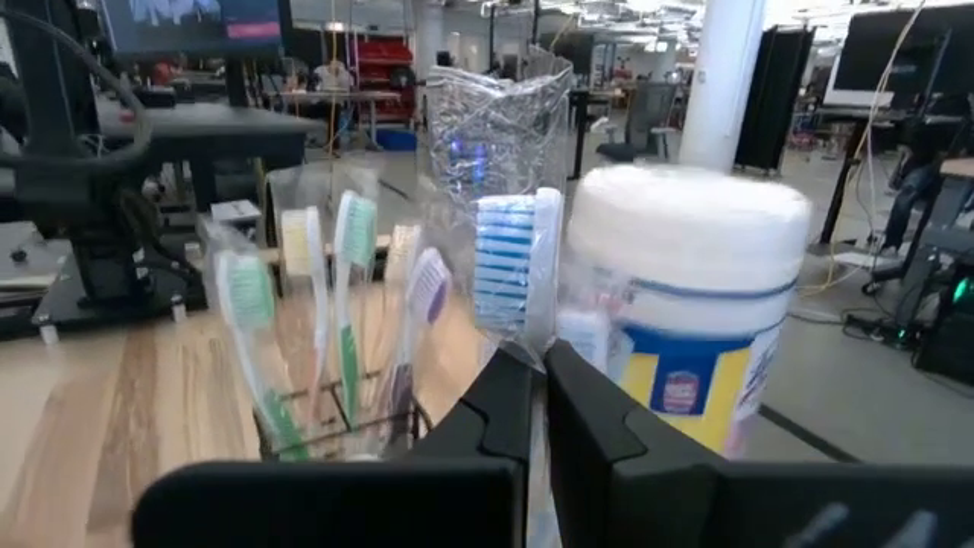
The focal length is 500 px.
approx. length of the blue-bristled toothbrush seen at column 519, row 219 ... 2.6 centimeters
the blue-bristled toothbrush seen at column 519, row 219 aperture needed ... 1.5 centimeters
